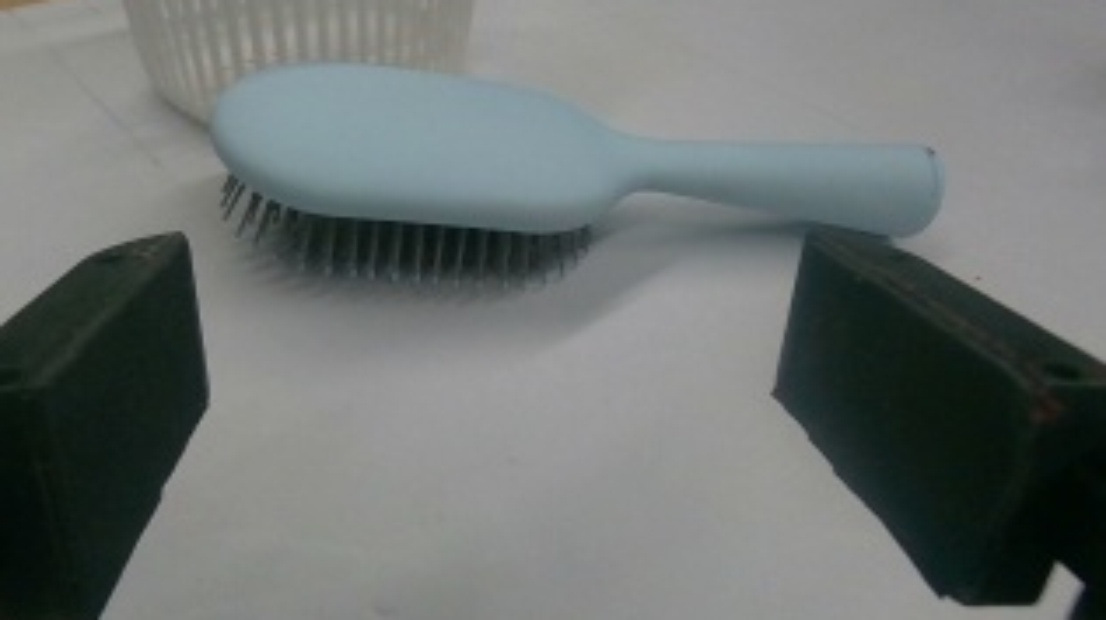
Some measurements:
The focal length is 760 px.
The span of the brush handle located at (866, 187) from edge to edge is 0.8 inches.
